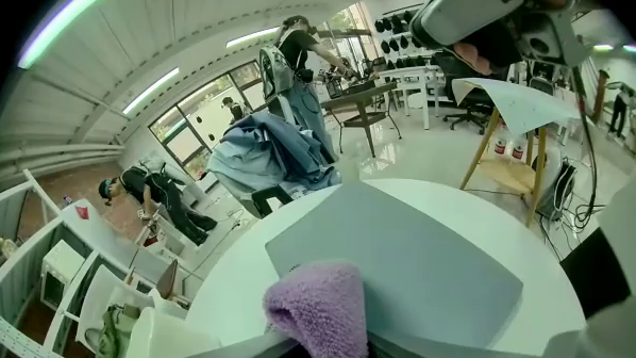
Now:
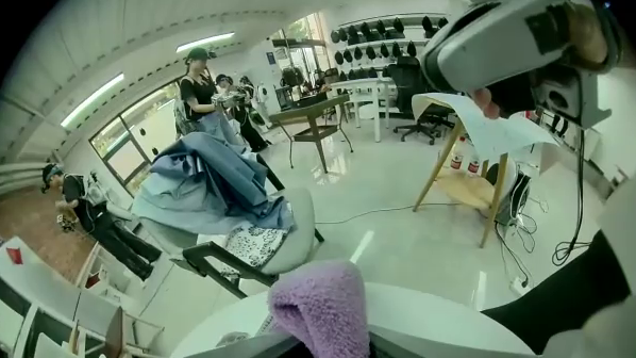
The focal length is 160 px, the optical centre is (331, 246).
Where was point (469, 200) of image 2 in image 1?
[511, 185]
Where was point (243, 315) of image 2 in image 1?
[303, 203]
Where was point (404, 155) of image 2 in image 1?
[453, 143]
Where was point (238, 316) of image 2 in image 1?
[300, 204]
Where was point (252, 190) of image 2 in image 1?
[307, 159]
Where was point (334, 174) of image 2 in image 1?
[382, 160]
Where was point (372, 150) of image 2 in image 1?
[421, 138]
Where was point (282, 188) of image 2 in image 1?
[332, 161]
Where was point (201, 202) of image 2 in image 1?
[264, 168]
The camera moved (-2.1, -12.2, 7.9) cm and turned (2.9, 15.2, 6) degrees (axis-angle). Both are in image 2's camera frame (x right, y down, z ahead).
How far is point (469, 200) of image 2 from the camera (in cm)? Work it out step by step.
Match in image 1: (511, 185)
Lens distortion: too large to triangulate
Depth ~ 65.9 cm
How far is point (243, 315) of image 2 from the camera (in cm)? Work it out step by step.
Match in image 1: (303, 203)
Lens distortion: too large to triangulate
Depth ~ 15.1 cm
